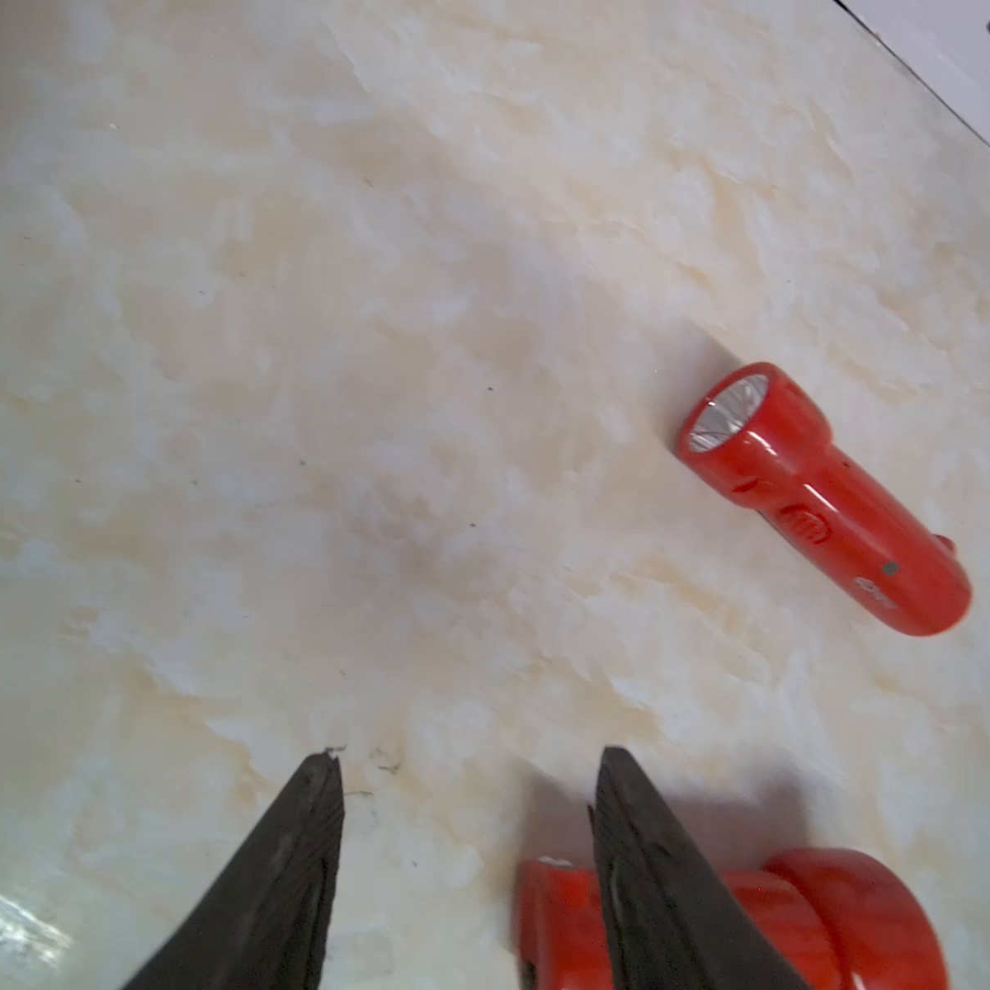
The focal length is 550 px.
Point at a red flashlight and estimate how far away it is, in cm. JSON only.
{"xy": [758, 448], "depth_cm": 18.8}
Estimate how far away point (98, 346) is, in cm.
17.0
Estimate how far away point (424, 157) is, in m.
0.22
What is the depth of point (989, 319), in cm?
30.7
